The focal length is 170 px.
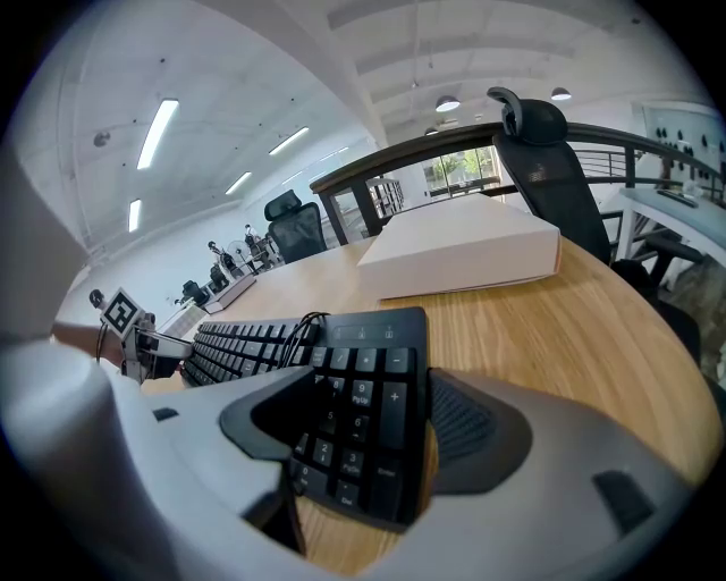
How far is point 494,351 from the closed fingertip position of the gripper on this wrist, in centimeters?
11.5

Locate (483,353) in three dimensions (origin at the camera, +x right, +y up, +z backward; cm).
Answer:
(9.9, -5.9, -12.5)

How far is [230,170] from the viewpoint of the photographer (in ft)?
11.851

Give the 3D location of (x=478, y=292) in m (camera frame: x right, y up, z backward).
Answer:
(0.132, -0.008, -0.185)

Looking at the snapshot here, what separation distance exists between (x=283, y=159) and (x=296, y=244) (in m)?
4.672

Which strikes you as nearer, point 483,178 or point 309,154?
point 309,154

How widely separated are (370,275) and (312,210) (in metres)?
1.325

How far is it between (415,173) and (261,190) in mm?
5496

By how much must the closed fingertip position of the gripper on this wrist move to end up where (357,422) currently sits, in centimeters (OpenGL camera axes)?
(0.1, -2.1, 2.9)

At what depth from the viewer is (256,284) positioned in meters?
0.646

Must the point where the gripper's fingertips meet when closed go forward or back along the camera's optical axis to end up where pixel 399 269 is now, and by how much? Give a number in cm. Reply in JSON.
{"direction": "forward", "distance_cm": 9.4}

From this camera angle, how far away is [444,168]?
17.773 feet

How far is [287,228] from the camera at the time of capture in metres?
1.333

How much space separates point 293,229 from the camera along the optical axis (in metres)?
1.340

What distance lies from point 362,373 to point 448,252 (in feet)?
0.485

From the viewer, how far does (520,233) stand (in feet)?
0.448

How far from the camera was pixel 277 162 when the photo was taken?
407.5cm

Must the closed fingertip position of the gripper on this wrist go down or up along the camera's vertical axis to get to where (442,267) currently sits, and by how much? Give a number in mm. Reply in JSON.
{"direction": "up", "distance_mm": 73}

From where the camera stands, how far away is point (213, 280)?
3644 mm

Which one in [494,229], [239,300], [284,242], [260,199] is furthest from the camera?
[260,199]

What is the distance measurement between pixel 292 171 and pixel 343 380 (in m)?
5.899

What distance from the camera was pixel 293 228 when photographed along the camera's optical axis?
1.336 metres

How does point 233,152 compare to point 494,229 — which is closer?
point 494,229

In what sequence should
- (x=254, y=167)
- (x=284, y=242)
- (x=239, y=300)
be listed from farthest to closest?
1. (x=254, y=167)
2. (x=284, y=242)
3. (x=239, y=300)

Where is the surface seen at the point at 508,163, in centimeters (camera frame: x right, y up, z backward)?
(29.1, 25.2, -24.8)

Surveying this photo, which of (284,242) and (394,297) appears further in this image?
(284,242)

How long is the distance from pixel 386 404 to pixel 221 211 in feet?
22.192
